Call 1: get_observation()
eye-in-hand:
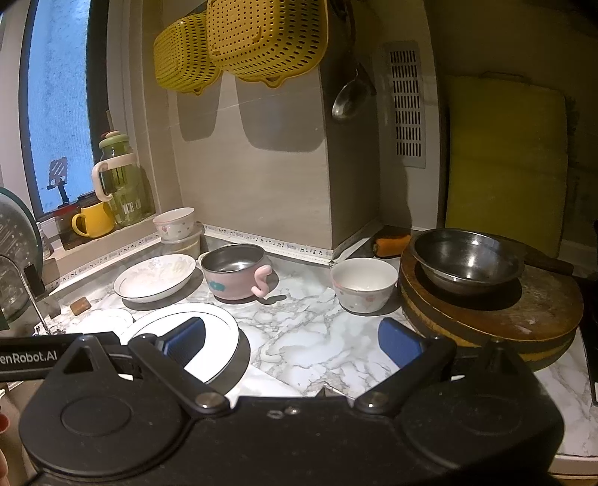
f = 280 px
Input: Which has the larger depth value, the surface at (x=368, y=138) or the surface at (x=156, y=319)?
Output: I'd go with the surface at (x=368, y=138).
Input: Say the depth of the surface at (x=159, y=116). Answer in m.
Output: That's 0.628 m.
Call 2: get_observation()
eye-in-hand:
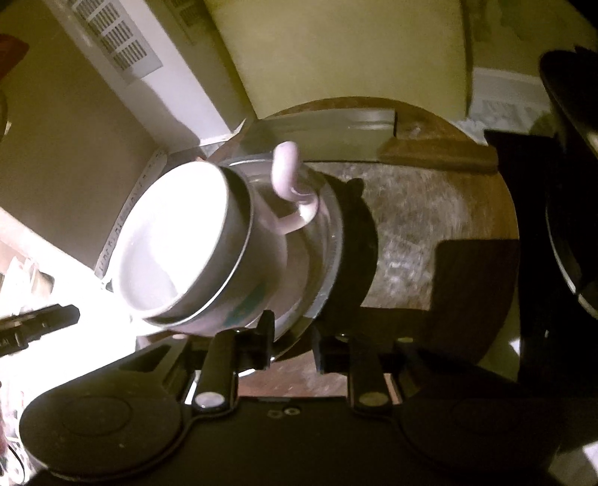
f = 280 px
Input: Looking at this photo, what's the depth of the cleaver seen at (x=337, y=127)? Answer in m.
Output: Depth: 0.290 m.
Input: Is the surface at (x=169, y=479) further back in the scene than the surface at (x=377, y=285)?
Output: no
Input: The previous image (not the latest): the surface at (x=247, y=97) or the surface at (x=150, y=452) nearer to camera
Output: the surface at (x=150, y=452)
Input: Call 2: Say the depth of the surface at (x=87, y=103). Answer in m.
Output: It's roughly 0.268 m from the lens.
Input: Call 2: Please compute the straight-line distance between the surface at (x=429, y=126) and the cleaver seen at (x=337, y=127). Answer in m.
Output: The distance is about 0.105 m.
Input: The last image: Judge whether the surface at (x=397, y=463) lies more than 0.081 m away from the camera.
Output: no
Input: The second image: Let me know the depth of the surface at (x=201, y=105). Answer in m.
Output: Estimated at 0.332 m.
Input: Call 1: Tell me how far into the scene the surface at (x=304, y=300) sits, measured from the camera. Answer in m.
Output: I'd say 0.500 m.
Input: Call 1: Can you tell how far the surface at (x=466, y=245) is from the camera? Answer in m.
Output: 0.413 m.
